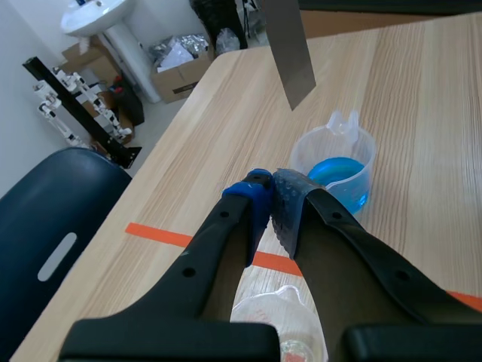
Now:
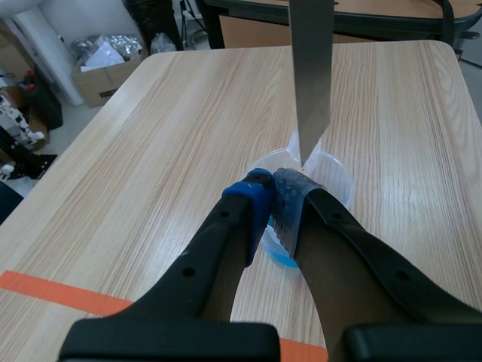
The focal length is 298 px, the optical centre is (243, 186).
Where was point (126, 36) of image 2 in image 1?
[195, 35]
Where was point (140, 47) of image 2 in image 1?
[207, 44]
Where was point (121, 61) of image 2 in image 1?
[191, 59]
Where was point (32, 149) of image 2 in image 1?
[122, 143]
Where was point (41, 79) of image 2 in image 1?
[126, 82]
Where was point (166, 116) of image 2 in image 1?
[234, 107]
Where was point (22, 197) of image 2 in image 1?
[131, 178]
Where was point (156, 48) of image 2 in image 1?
[221, 43]
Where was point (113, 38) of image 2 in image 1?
[183, 39]
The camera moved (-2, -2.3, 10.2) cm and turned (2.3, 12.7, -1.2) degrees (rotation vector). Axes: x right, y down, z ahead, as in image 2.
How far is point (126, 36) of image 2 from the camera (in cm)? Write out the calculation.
Same point in image 1: (195, 35)
Lens distortion: small
With the camera's turn undone = (195, 35) rotated by (-2.3, -12.7, 1.2) degrees = (129, 39)
Disparity in x = 129 - 126 = 3 px, too small to triangulate
Depth by eye ~ 214.0 cm
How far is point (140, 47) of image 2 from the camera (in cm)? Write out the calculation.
Same point in image 1: (207, 44)
Lens distortion: small
With the camera's turn undone = (207, 44) rotated by (-2.3, -12.7, 1.2) degrees = (141, 50)
Disparity in y = 50 - 47 = 3 px, too small to triangulate
Depth by eye ~ 207.8 cm
